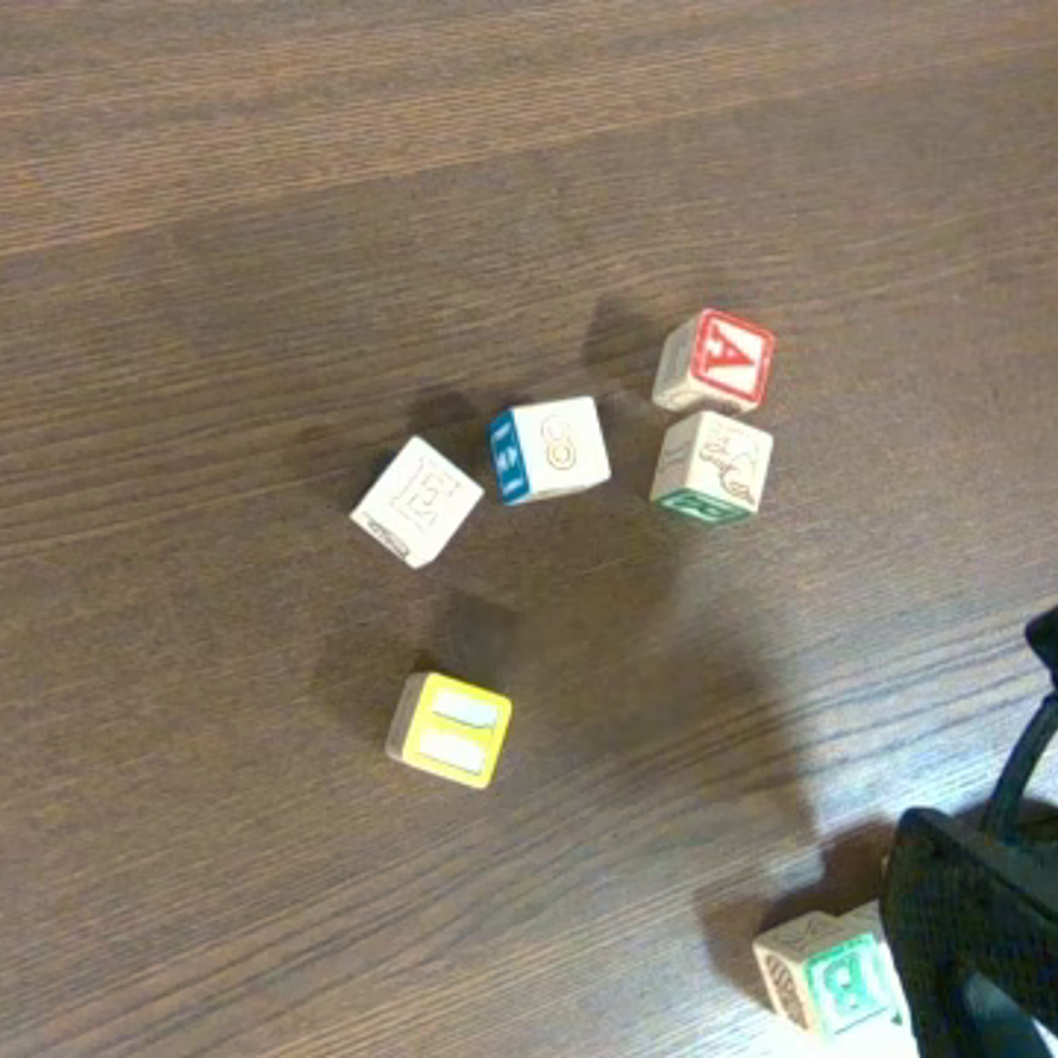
How wide should I open the fingers to get around the pale cube at pixel (415, 504)? (Unit: centimeters) Leave out the unit. Answer: 3.0
How far does the pale block at pixel (718, 454) lie from the point of view of this shot? (Unit: centimeters) Leave out the unit. Answer: 34.4
